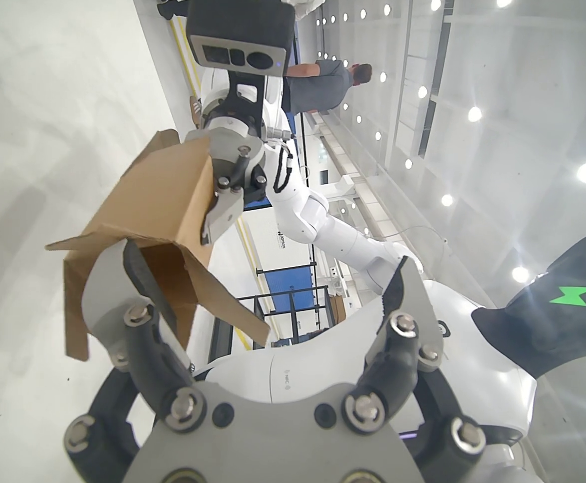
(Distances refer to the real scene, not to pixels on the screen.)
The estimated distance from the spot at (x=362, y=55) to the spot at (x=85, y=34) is 20 feet.
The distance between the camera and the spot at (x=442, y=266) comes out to 14 feet.
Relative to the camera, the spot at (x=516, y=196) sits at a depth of 9 feet.
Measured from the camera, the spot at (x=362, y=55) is 16 feet away.
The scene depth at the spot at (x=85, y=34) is 1 foot.
